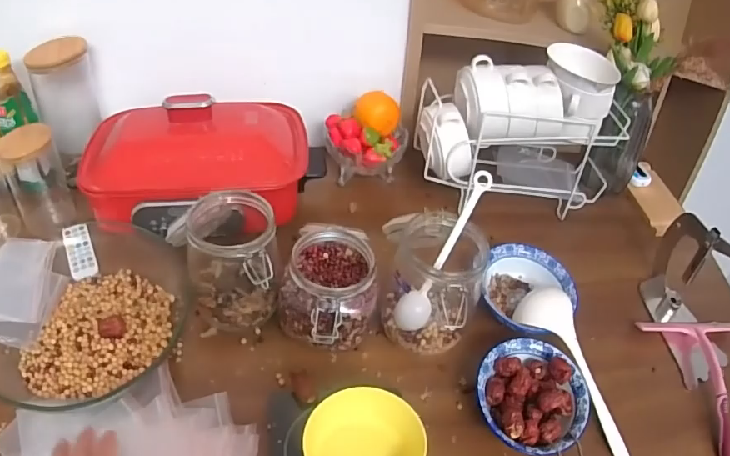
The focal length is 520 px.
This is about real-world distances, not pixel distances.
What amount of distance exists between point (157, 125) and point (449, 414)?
545 mm

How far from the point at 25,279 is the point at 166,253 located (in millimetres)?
187

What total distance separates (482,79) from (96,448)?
65.8 cm

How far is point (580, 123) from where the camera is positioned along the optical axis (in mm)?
707

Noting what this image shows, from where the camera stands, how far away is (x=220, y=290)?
58.5 centimetres

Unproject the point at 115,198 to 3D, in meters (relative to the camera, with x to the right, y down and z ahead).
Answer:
(-0.338, -0.046, 0.645)

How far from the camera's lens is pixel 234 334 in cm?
58.4

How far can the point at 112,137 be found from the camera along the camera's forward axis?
2.203ft

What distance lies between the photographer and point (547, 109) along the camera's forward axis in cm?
69.6

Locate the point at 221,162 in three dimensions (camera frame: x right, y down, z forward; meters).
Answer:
(-0.183, -0.087, 0.644)

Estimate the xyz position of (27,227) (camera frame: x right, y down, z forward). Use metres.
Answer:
(-0.514, -0.012, 0.668)

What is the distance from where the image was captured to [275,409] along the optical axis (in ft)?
1.714

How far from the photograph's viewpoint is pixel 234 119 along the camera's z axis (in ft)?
2.309

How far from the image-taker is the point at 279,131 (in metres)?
0.727

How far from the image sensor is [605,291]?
73.7cm
